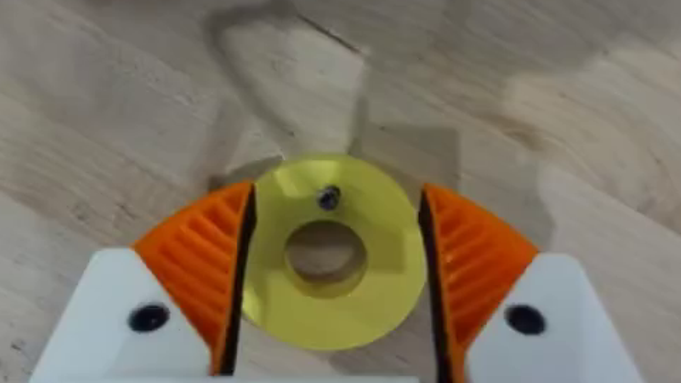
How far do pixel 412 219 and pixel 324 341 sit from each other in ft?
0.227

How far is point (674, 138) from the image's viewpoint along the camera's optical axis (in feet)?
0.754

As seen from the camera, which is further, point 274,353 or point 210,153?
point 274,353

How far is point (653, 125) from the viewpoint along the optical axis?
0.228 metres

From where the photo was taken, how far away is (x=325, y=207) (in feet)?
0.728

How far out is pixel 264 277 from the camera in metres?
0.230

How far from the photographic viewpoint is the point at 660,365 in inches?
10.07

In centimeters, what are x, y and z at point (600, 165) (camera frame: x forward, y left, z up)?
(23.3, -11.5, 1.2)

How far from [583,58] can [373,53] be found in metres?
0.089

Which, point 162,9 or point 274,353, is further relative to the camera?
point 274,353

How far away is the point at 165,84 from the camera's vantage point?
8.90 inches

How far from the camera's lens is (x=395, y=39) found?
0.221 meters

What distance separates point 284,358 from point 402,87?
14.3cm

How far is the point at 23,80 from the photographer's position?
0.226 m

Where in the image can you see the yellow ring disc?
(324, 253)

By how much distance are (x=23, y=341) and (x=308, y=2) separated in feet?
0.715

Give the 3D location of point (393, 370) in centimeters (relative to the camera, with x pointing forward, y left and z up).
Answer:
(25.9, -2.6, -8.8)
